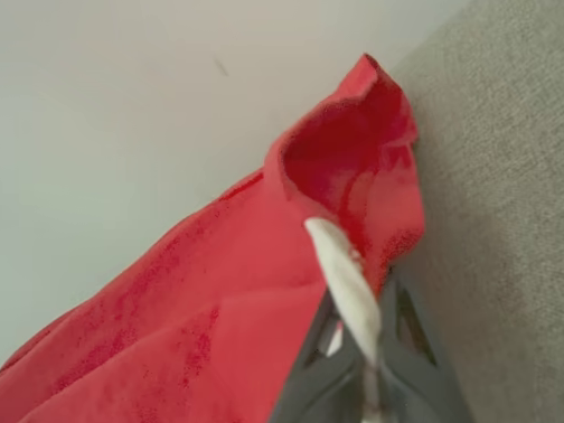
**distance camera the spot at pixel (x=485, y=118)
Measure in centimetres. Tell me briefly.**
Measured from the camera, the spot at pixel (x=485, y=118) is 14.5 centimetres away.

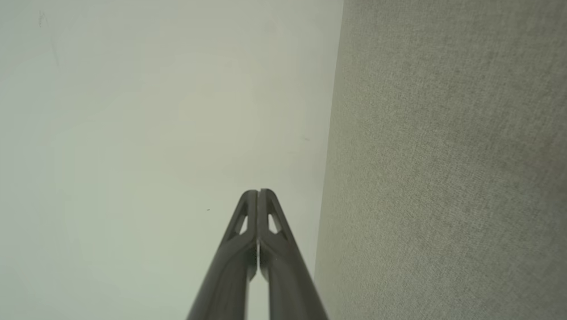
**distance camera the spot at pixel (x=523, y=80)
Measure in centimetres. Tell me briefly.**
Measured from the camera, the spot at pixel (x=523, y=80) is 13.6 centimetres away.

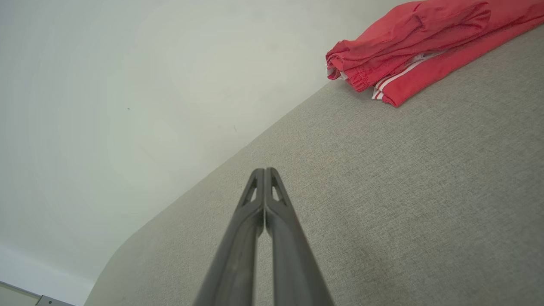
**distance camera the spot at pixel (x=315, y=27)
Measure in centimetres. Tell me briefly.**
Measured from the camera, the spot at pixel (x=315, y=27) is 55.1 centimetres away.

